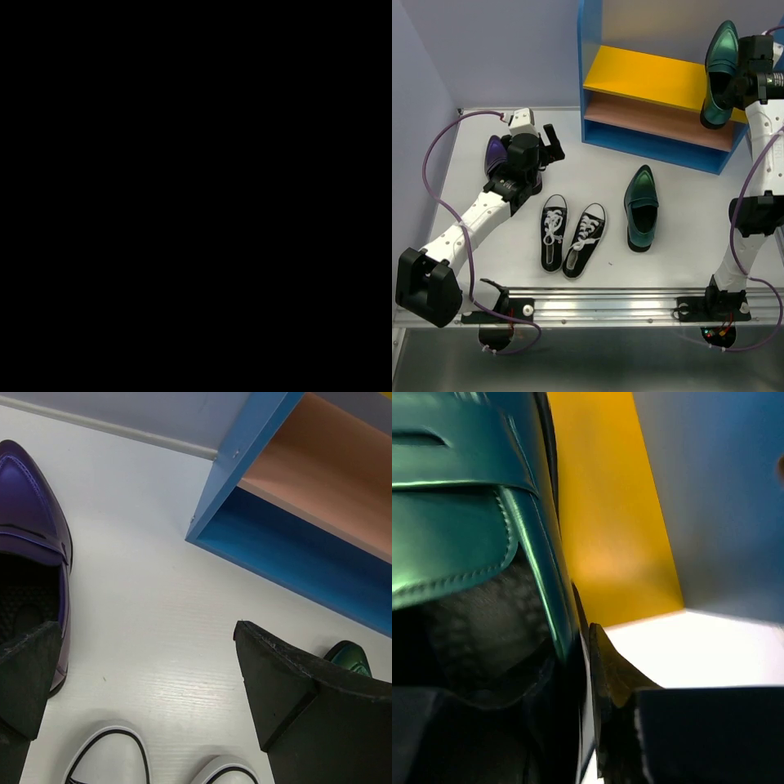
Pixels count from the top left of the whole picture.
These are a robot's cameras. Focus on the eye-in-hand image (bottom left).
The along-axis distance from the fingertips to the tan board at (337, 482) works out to 24.4 cm.
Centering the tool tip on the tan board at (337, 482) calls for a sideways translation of 21.1 cm to the right.
